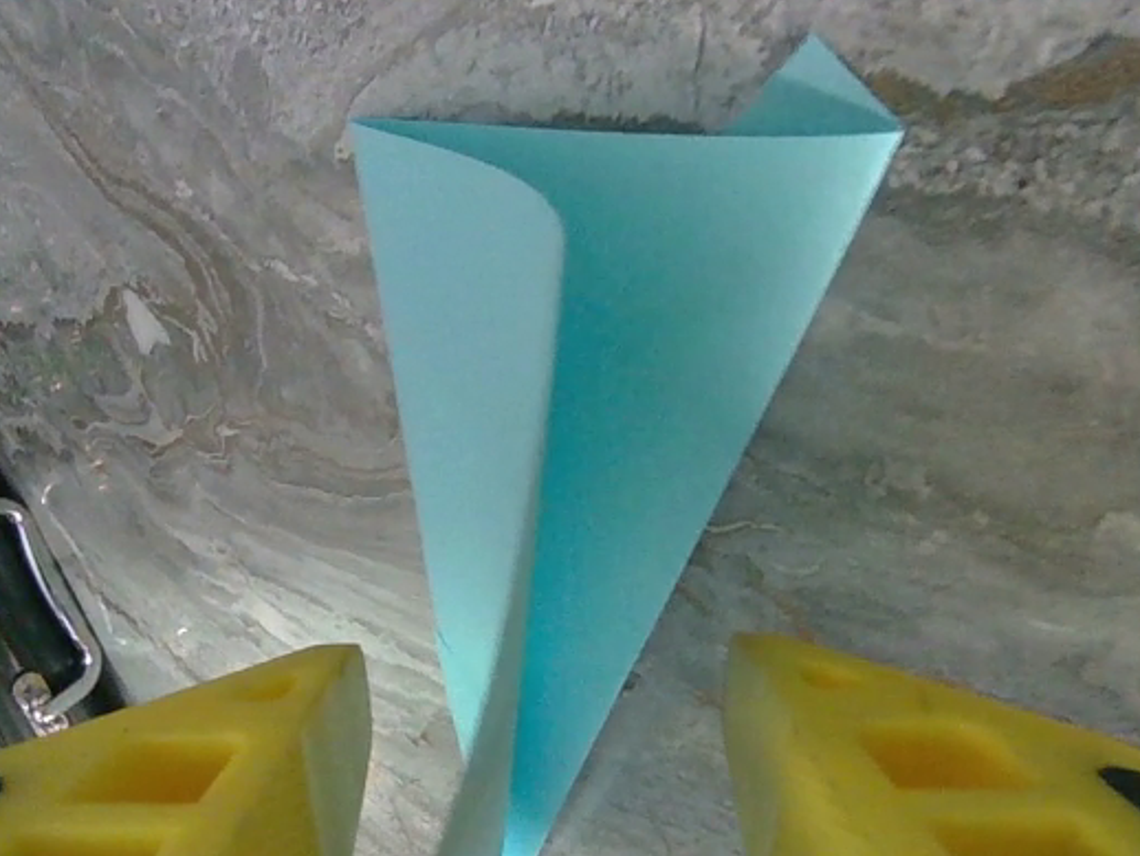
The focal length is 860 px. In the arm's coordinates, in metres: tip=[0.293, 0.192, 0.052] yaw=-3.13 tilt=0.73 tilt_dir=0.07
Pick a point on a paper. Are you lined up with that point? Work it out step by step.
Paper: pixel (645, 333)
Spot straight below the gripper: (722, 519)
Offset right in the image ≈ -0.012 m
Offset up in the image ≈ 0.026 m
Image right, in the arm's axes = (cos(yaw), sin(yaw)) = (cos(-3.13), sin(-3.13)) = (-1.000, -0.012)
Image up, in the arm's axes = (-sin(yaw), cos(yaw)) = (0.012, -1.000)
Move = offset right × image right + offset up × image up = -0.012 × (-1.000, -0.012) + 0.026 × (0.012, -1.000) = (0.012, -0.026) m
Target = tip + move = (0.293, 0.192) + (0.012, -0.026) = (0.305, 0.166) m
Length of the move = √(0.012² + (-0.026)²) = 0.029 m
Lined up (within 0.02 m)? 0.029 ≥ 0.02, so no
